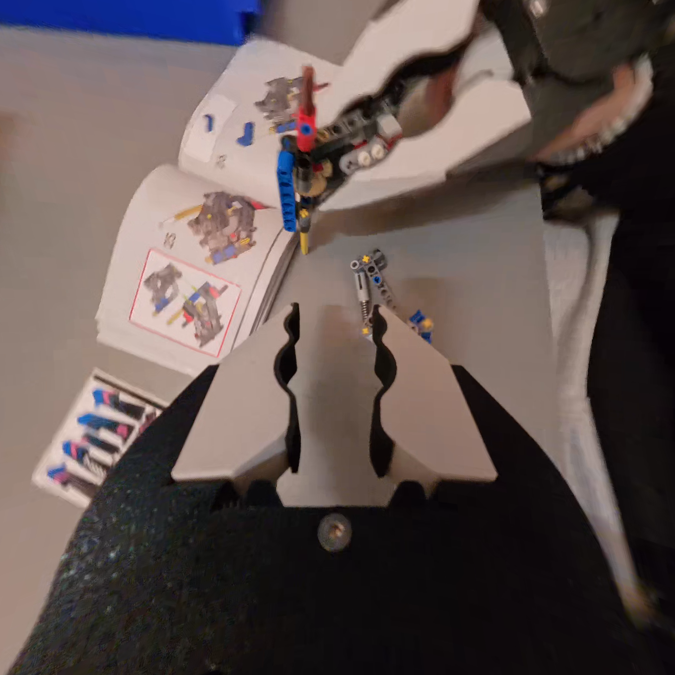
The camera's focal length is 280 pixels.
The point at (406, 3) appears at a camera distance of 12cm.
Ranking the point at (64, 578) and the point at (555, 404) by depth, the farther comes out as the point at (555, 404).
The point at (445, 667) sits 4cm from the camera.
